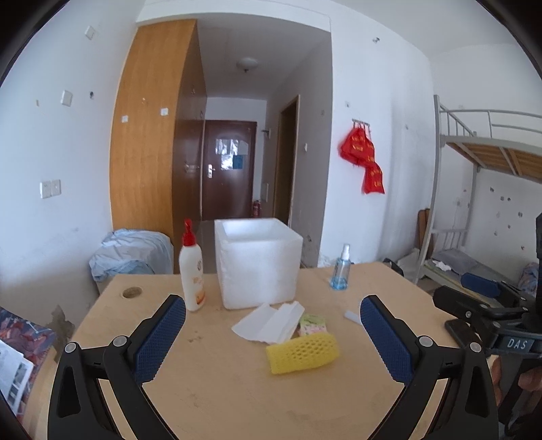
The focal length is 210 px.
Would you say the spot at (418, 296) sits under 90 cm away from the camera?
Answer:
Yes
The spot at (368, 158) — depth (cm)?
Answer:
Looks like 155 cm.
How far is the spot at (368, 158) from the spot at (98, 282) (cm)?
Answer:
I get 227 cm.
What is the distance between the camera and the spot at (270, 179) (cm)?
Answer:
It's 338 cm away.
